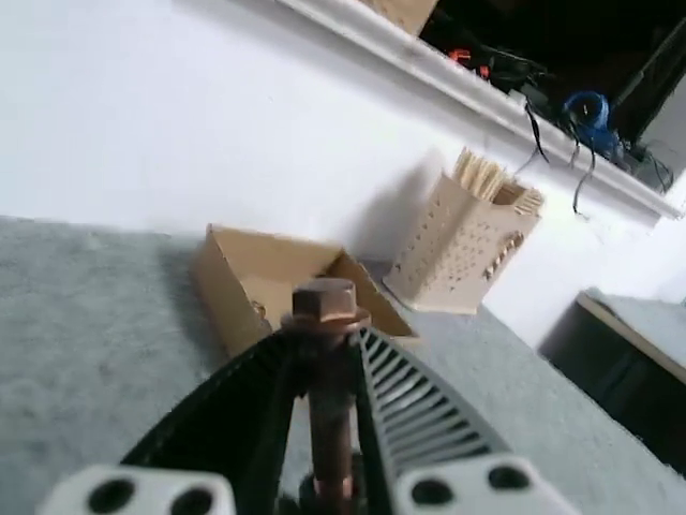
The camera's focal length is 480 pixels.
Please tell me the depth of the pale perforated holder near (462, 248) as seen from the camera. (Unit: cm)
55.8
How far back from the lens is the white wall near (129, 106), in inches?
15.5
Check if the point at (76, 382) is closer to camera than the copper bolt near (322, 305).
no
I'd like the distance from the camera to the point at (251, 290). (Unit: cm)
45.6
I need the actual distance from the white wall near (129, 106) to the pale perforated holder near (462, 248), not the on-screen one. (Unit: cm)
36.9
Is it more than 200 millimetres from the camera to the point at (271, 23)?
yes
